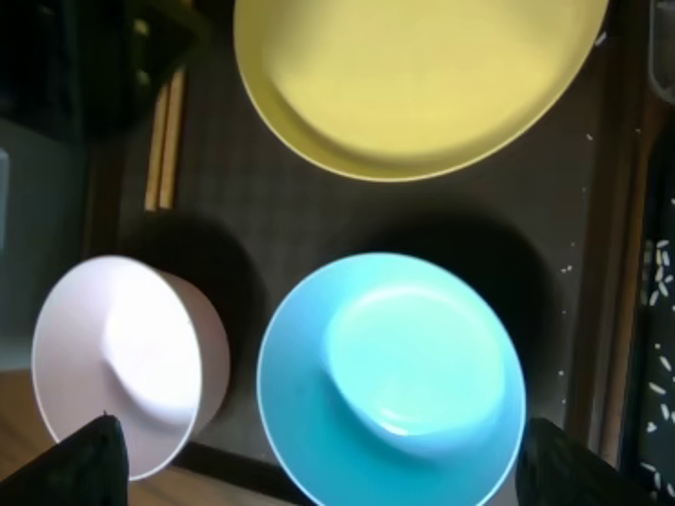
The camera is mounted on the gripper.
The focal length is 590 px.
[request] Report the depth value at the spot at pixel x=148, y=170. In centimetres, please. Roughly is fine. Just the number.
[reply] 36
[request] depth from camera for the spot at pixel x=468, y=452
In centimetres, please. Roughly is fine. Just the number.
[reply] 27
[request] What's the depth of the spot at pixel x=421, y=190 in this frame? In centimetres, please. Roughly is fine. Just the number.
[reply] 30
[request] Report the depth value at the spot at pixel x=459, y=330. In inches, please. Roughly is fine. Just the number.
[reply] 11
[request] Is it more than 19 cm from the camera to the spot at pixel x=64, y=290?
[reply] Yes
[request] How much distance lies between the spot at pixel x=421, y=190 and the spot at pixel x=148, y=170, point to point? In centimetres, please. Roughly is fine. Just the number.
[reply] 17
